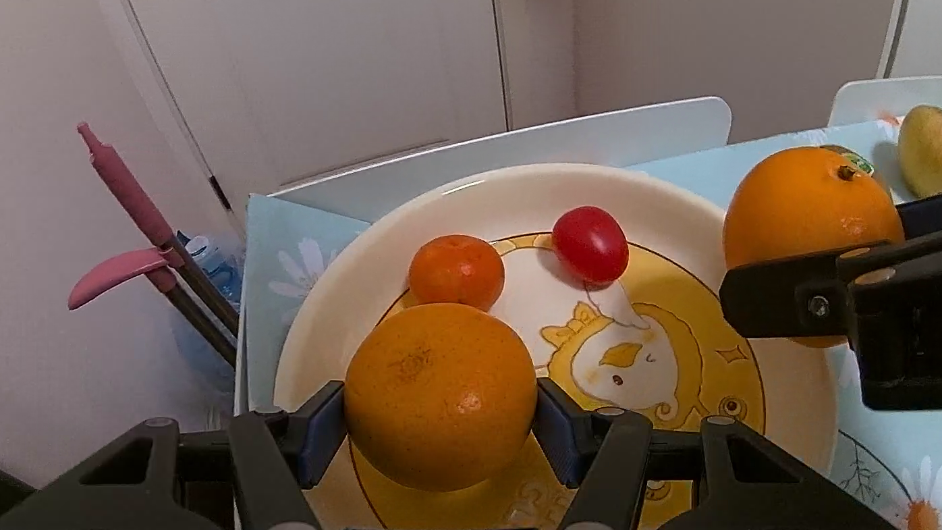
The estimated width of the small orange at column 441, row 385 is 2.1 inches.
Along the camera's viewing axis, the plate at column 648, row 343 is 7.6 inches out.
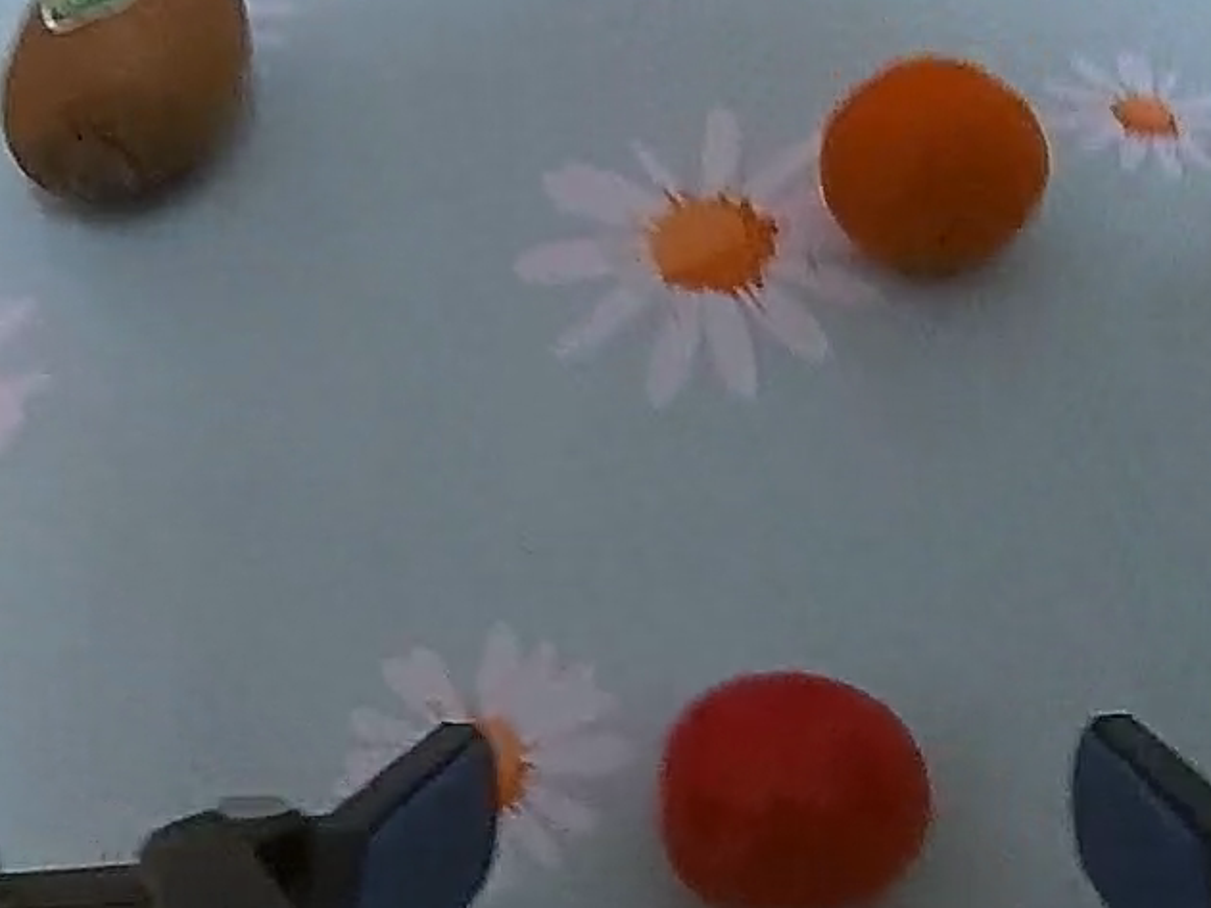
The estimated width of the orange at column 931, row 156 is 1.4 inches.
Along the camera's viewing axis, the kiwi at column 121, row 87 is 9.1 inches out.
